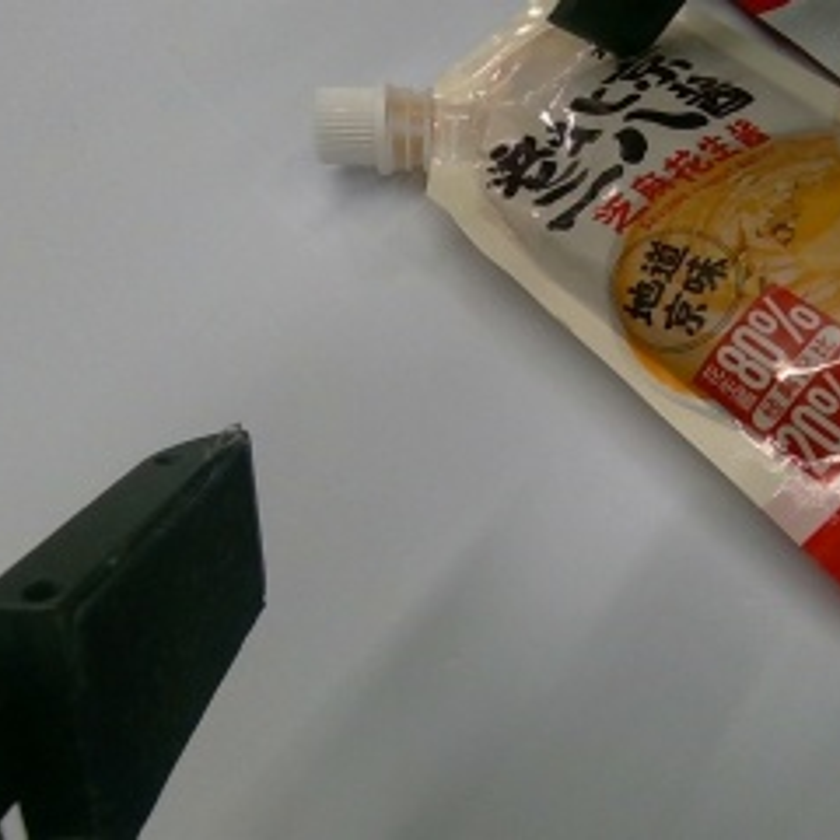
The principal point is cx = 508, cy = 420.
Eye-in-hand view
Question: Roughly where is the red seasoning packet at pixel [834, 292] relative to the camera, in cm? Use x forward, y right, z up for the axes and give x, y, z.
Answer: [13.1, 5.6, 2.2]

